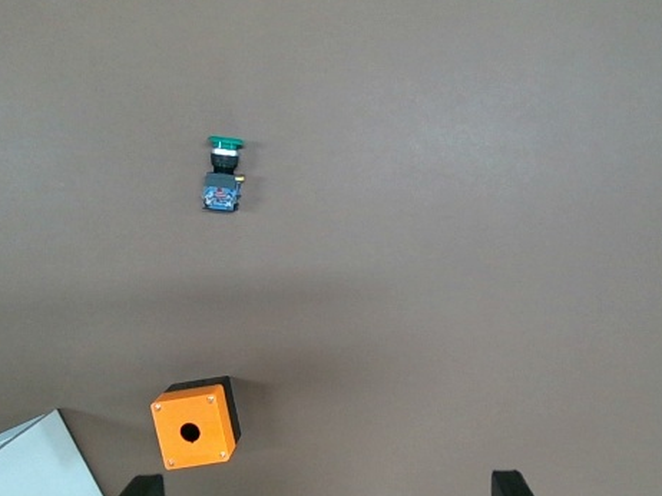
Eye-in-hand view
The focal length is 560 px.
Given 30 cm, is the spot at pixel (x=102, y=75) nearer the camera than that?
Nope.

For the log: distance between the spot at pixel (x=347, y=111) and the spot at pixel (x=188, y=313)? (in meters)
0.293 m.

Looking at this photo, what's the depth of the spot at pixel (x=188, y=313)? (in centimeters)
65.2 cm.

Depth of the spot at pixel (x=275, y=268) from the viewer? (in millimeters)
640 mm.

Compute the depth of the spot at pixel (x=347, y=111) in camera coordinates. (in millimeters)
618 mm.

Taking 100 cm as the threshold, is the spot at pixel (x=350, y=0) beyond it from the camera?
Nope.

